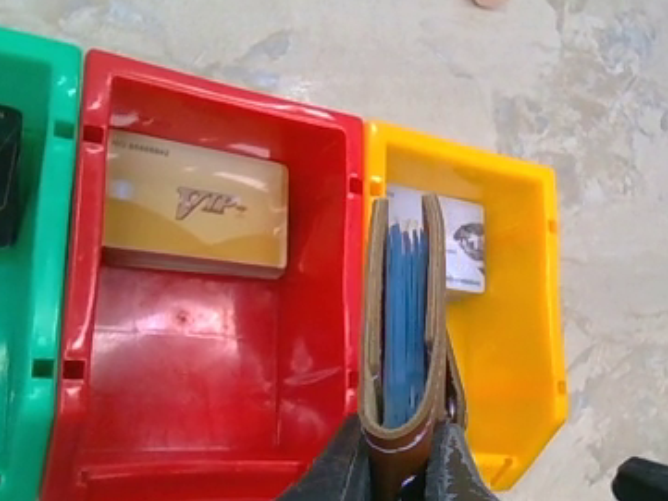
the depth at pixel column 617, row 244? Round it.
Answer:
Pixel column 617, row 244 sits about 20 inches away.
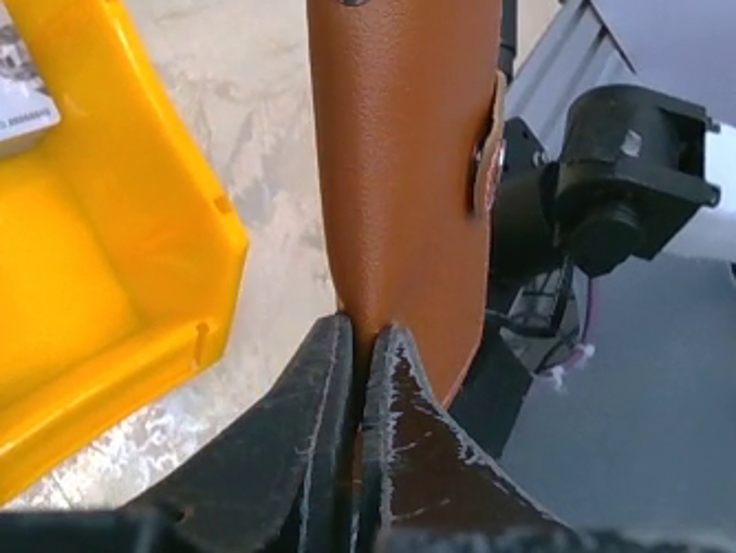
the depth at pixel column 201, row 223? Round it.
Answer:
Pixel column 201, row 223 sits about 13 inches away.
